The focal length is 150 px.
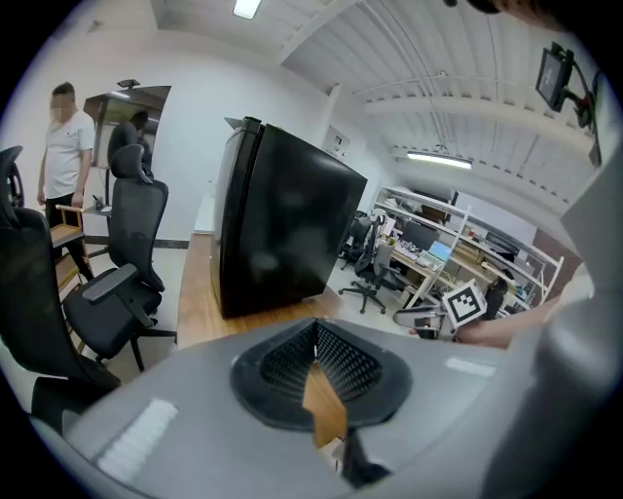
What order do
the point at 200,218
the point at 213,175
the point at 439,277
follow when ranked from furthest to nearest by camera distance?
the point at 439,277, the point at 213,175, the point at 200,218

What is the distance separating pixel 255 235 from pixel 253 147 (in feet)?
0.577

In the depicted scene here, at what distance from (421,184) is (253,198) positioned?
478.0 centimetres

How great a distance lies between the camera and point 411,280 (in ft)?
9.032

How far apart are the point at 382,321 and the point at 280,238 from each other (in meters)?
1.858

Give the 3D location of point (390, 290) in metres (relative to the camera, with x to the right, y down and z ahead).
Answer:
(1.408, 0.797, 2.462)

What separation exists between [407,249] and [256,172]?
2727 millimetres

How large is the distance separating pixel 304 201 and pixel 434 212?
16.661ft

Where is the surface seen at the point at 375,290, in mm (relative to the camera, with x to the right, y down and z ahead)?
(922, 654, 2073)

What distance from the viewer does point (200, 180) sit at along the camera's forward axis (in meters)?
1.388

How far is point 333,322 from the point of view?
0.100 meters

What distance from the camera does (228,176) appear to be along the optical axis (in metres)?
0.245

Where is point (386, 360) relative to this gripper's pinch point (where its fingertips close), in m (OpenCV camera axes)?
(0.026, -0.001, -0.056)

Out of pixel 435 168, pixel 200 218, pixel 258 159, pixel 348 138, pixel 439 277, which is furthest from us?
pixel 435 168

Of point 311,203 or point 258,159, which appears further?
point 311,203

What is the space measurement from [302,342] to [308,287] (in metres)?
0.428

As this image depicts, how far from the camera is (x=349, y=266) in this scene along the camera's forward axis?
2864mm

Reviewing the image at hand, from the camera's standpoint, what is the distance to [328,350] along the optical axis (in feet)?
0.296

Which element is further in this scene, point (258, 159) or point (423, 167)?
point (423, 167)

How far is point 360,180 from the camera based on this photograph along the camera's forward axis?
416 millimetres

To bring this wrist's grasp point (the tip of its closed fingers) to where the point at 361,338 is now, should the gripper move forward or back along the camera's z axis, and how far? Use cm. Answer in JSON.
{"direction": "back", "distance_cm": 3.4}

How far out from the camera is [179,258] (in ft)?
4.615

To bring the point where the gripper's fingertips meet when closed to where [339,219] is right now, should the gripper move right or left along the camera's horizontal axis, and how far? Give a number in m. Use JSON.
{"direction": "right", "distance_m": 0.069}

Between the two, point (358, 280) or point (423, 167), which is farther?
point (423, 167)

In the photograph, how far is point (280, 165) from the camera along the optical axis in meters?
0.267

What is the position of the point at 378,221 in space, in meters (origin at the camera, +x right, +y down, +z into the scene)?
(0.739, -0.297, 1.601)

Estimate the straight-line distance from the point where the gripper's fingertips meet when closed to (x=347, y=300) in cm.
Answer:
189.2
